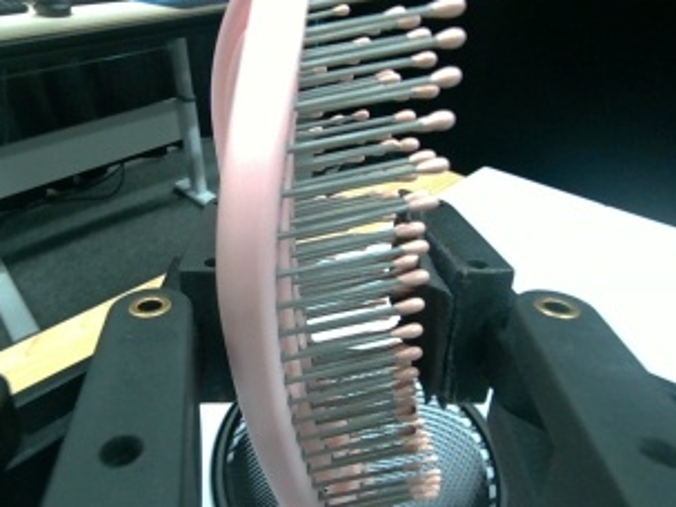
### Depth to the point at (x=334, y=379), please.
Roughly 9.2 centimeters.

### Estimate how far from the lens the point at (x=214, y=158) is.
I'd say 213.5 centimeters.

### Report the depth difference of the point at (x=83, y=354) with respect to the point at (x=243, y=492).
18.2 centimeters, approximately.

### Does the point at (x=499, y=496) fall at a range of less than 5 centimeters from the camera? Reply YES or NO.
NO.

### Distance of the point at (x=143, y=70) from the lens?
Around 175.2 centimeters.

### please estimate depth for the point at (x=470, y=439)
15.9 centimeters or so.

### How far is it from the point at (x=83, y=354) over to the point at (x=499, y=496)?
I'd say 29.2 centimeters.

